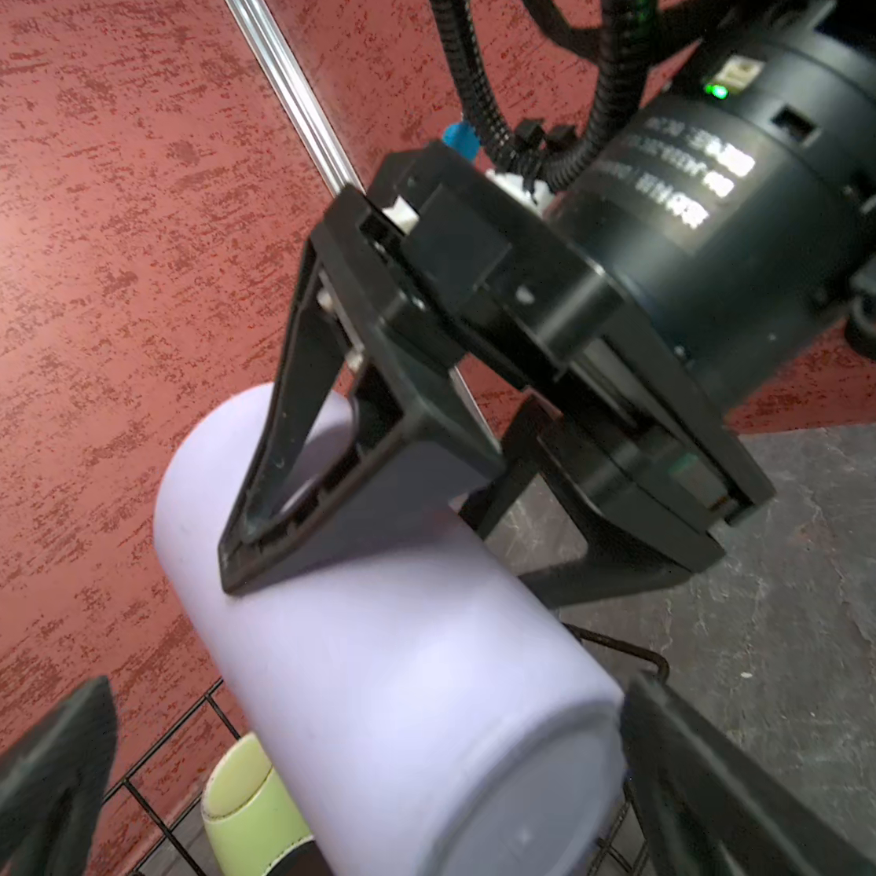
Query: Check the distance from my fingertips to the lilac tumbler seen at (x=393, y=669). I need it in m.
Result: 0.007 m.
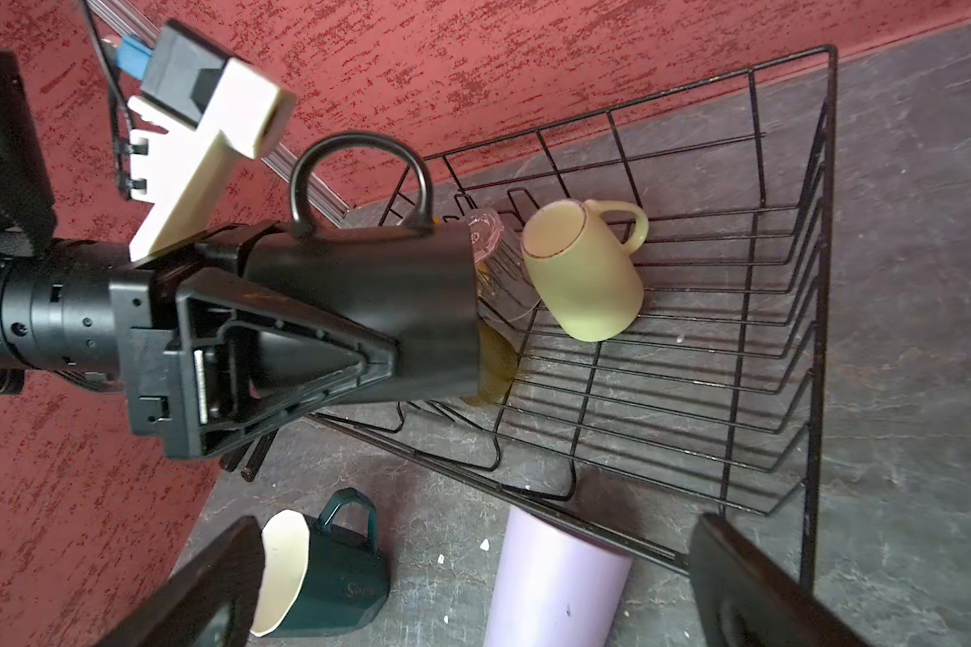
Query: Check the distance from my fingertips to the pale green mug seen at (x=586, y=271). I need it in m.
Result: 0.267 m.
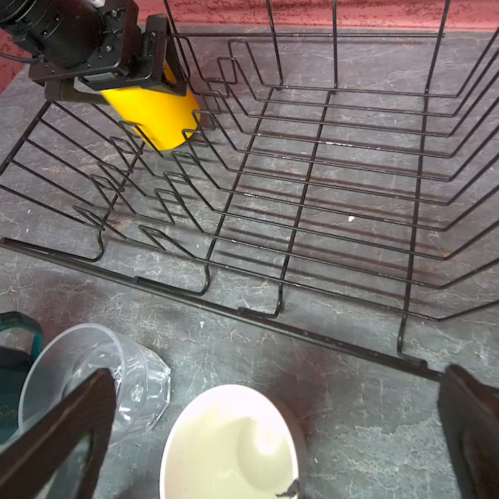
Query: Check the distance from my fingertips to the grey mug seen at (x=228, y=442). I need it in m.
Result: 0.221 m.
